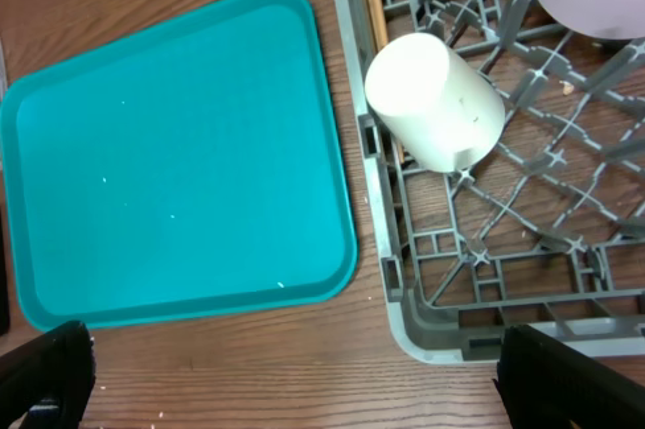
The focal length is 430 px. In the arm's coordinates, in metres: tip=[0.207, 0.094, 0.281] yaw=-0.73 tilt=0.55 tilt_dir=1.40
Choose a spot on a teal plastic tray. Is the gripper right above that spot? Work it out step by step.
Teal plastic tray: pixel (180, 211)
Going straight down, the gripper lands at: (388, 251)
Error right in the picture ≈ -0.223 m
Error up in the picture ≈ 0.021 m
Picture right, in the arm's axes = (cos(yaw), sin(yaw)) = (cos(-0.73), sin(-0.73)) = (0.745, -0.667)
Picture up, in the arm's axes = (-sin(yaw), cos(yaw)) = (0.667, 0.745)
Move = error right · picture right + error up · picture up = -0.223 · (0.745, -0.667) + 0.021 · (0.667, 0.745) = (-0.152, 0.164) m
New position = tip + move = (0.207, 0.094) + (-0.152, 0.164) = (0.055, 0.258) m
Length of the move = √((-0.152)² + 0.164²) = 0.224 m
Lined up (within 0.02 m)? 0.224 ≥ 0.02, so no
